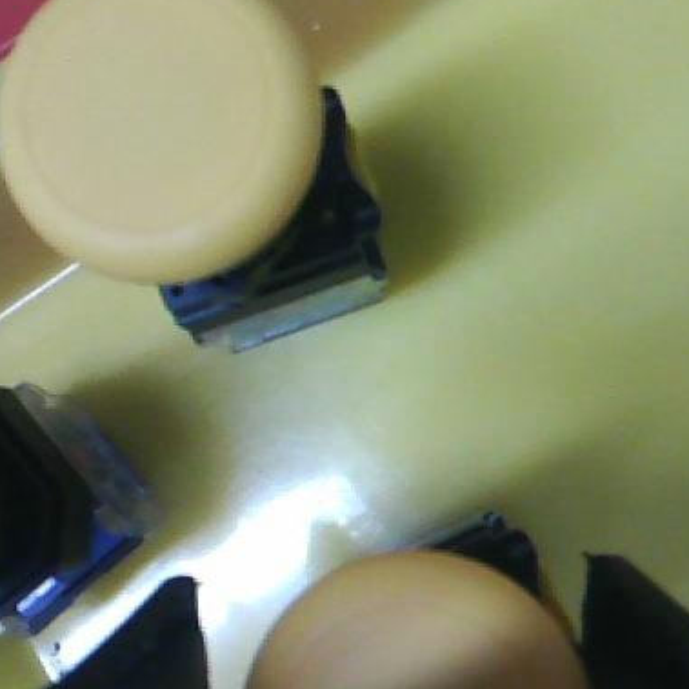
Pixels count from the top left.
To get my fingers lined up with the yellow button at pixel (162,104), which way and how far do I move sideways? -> left 2.8 centimeters
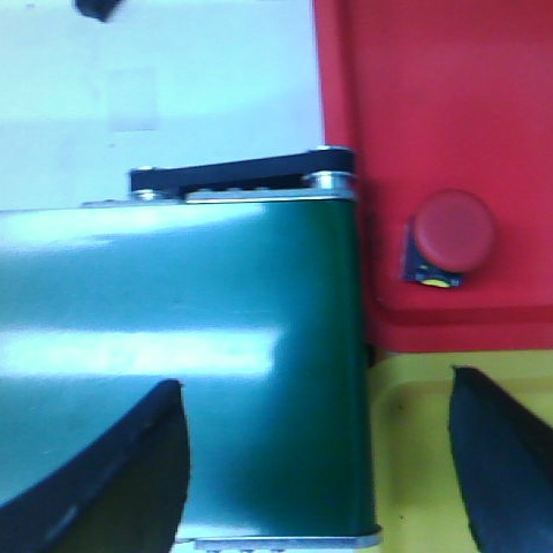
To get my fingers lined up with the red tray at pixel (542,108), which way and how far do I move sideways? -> right 14.1 centimeters
